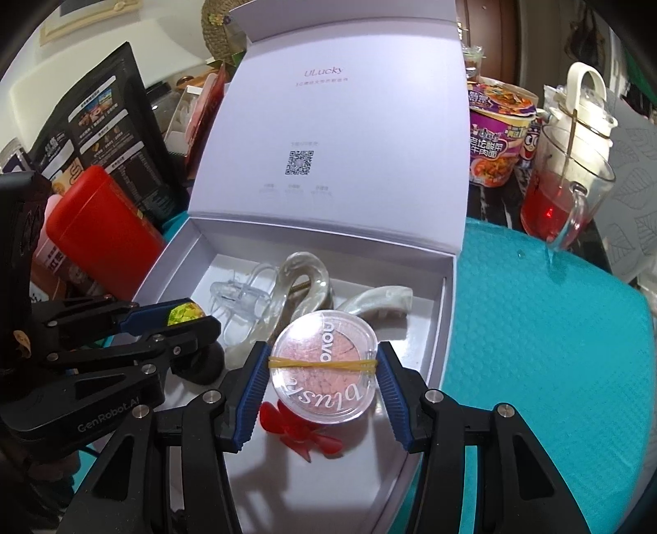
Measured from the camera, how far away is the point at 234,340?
7.42 inches

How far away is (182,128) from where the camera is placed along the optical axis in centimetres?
23.1

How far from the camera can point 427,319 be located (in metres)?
0.167

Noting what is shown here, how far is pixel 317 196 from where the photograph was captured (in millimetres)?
156

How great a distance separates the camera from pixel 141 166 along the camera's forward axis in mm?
222

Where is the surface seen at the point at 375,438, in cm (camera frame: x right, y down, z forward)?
(3.2, 9.7, 13.2)

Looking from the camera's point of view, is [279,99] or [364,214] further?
[279,99]

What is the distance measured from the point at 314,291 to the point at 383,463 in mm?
119

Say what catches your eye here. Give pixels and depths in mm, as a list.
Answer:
- red flower clip (302, 433): 120 mm
- blush compact (325, 368): 108 mm

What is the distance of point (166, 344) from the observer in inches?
4.20

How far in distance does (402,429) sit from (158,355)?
11.0 cm

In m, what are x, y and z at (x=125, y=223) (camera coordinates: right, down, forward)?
(-0.209, -0.060, 0.201)

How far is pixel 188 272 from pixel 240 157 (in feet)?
0.380

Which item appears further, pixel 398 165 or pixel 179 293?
pixel 179 293

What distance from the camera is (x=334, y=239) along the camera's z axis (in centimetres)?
15.9

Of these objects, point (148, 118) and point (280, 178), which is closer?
point (280, 178)

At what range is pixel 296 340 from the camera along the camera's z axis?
115 millimetres

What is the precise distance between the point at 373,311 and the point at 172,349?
11.6 cm
